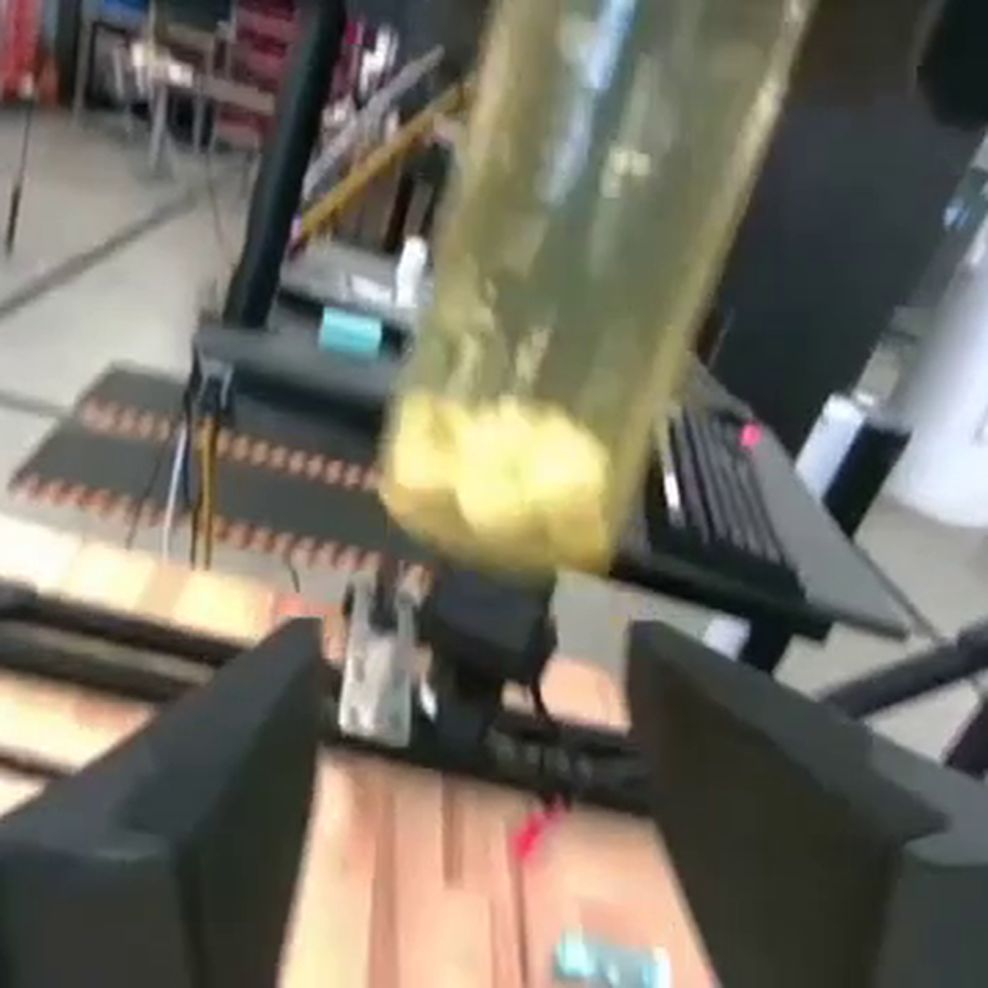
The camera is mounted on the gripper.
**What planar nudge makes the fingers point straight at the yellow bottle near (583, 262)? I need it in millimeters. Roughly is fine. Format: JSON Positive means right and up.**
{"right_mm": 6, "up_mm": 49}

